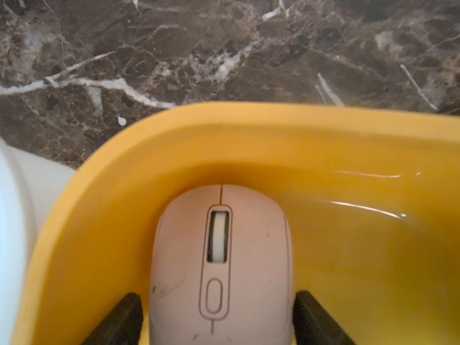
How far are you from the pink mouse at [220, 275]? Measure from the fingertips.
1 in.
